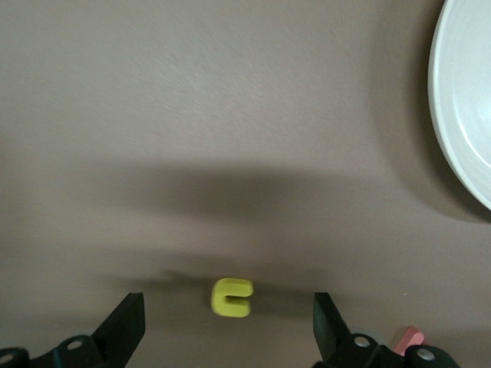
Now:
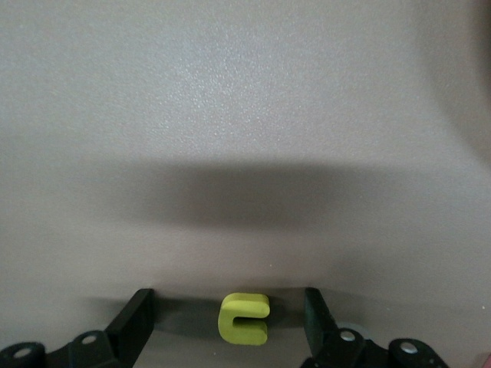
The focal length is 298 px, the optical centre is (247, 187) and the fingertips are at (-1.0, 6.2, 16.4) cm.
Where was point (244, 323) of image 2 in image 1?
[232, 300]
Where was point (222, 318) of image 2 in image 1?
[215, 296]
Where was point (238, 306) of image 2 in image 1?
[228, 287]
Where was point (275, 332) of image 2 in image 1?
[257, 307]
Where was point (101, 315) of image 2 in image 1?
[111, 290]
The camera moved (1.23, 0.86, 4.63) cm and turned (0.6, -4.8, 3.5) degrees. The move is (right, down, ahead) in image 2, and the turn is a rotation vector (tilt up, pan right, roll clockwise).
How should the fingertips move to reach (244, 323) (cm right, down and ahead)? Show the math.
Match in image 1: (232, 300)
Lens distortion: small
With the camera's turn undone = (232, 300) rotated by (-0.6, 4.8, -3.5) degrees = (264, 304)
Disparity in x = 264 − 244 = 20 px
Pixels from centre = 264 − 247 = 17 px
Depth = (focal length × move right − pixels from centre × move ahead) / disparity = (298 × 1.23 − 17 × 4.63) / 20 = (366.54 − 78.71) / 20 = 287.83 / 20 = 14.4 cm
Right of the camera = (x − centre x) × depth / focal length = (244 − 247) × 14.4 / 298 = -0.1 cm
Down from the camera = (y − centre y) × depth / focal length = (323 − 187) × 14.4 / 298 = 6.6 cm
Offset = (right, down, depth) − fingertips = (-0.1, 6.6, 14.4) − (-1.0, 6.2, 16.4) = (0.9, 0.4, -2.0) cm
Between the fingers? yes
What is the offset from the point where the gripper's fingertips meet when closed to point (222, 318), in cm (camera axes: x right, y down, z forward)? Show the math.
Match in image 1: (215, 296)
Lens distortion: small
With the camera's turn undone = (215, 296) rotated by (-0.6, 4.8, -3.5) degrees = (247, 300)
Disparity in x = 247 − 222 = 25 px
Pixels from centre = 247 − 247 = 0 px
Depth = (focal length × move right − pixels from centre × move ahead) / disparity = (298 × 1.23 − 0 × 4.63) / 25 = (366.54 − 0) / 25 = 366.54 / 25 = 14.7 cm
Right of the camera = (x − centre x) × depth / focal length = (222 − 247) × 14.7 / 298 = -1.2 cm
Down from the camera = (y − centre y) × depth / focal length = (318 − 187) × 14.7 / 298 = 6.5 cm
Offset = (right, down, depth) − fingertips = (-1.2, 6.5, 14.7) − (-1.0, 6.2, 16.4) = (-0.2, 0.3, -1.7) cm
Between the fingers? yes
